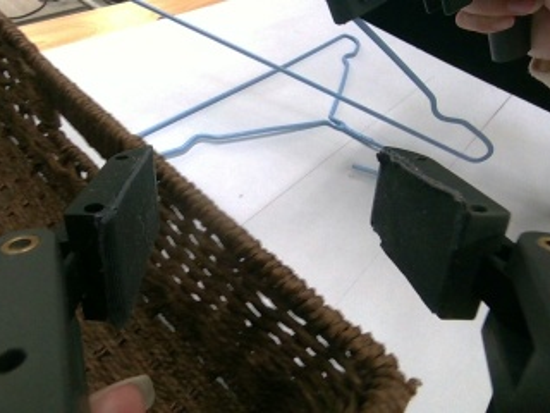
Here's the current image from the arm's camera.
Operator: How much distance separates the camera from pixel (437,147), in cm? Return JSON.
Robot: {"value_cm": 42.4}
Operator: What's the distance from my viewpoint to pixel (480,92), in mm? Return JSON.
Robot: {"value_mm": 530}
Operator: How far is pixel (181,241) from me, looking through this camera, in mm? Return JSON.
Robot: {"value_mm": 173}
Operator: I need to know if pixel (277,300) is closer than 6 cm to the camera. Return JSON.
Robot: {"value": false}
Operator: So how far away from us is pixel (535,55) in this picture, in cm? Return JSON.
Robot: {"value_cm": 28.2}
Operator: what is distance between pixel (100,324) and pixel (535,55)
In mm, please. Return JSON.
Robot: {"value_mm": 346}
